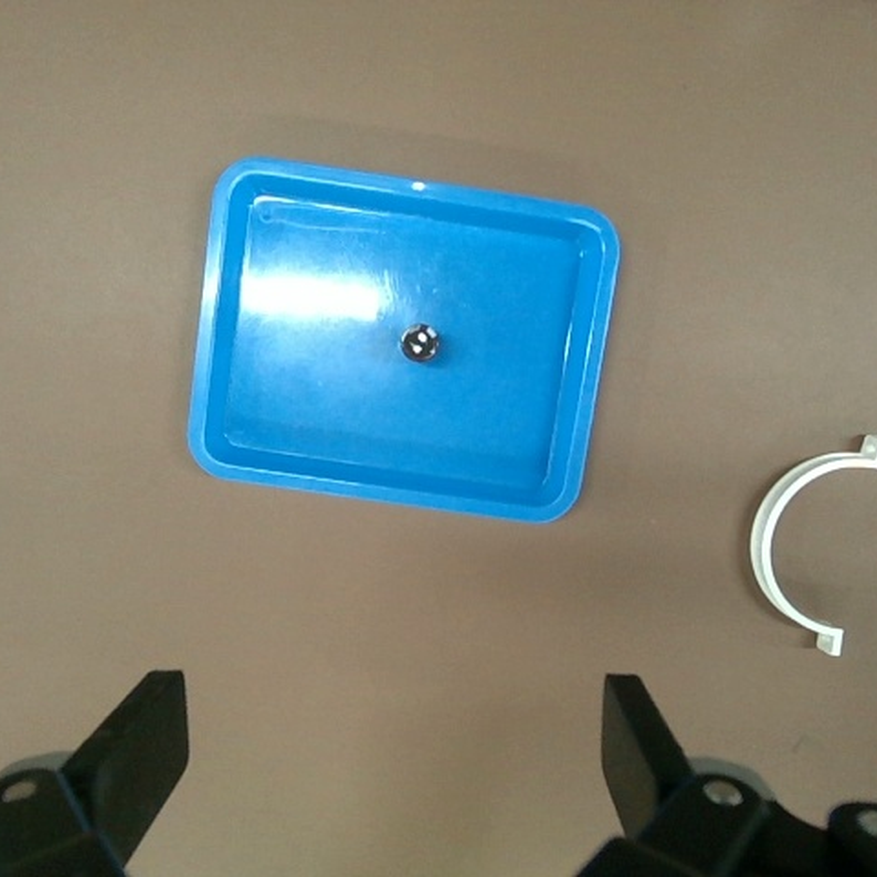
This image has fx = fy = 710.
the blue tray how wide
33.7 centimeters
